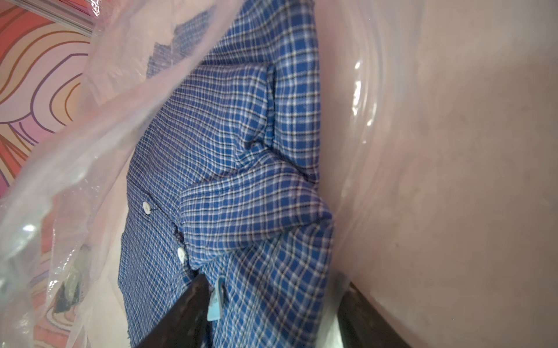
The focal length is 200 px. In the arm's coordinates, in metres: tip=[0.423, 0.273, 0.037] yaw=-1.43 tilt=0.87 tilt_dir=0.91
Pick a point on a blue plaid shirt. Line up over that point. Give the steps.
Blue plaid shirt: at (223, 198)
Spot straight below the gripper: (274, 285)
Offset right in the image: about -0.039 m
Offset up in the image: about 0.039 m
Image right, in the arm's axes = (cos(yaw), sin(yaw)) = (cos(-1.43), sin(-1.43)) = (0.140, -0.990)
Image up, in the arm's axes = (-sin(yaw), cos(yaw)) = (0.990, 0.140)
Move = offset right * image right + offset up * image up = -0.039 * (0.140, -0.990) + 0.039 * (0.990, 0.140) = (0.033, 0.044) m
Goal = tip + move = (0.423, 0.273) + (0.033, 0.044) = (0.456, 0.317) m
Length of the move = sqrt(0.033^2 + 0.044^2) = 0.055 m
Lined up already (within 0.02 m)? 0.055 >= 0.02, so no
